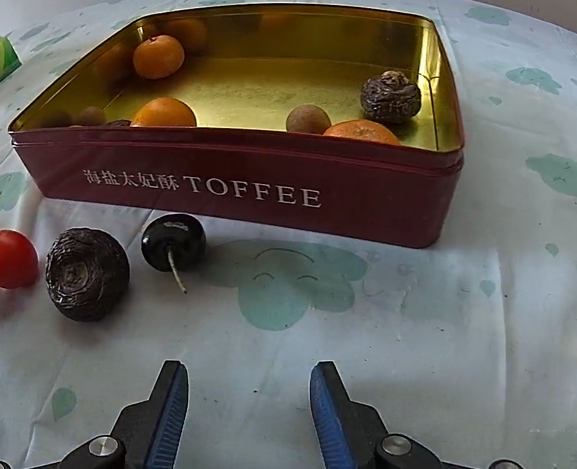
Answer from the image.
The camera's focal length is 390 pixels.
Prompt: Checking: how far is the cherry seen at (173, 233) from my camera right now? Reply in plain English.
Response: Roughly 0.152 m from the viewpoint.

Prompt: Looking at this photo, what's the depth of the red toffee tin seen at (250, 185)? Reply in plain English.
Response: Depth: 0.162 m.

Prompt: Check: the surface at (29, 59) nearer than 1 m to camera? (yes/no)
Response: Yes.

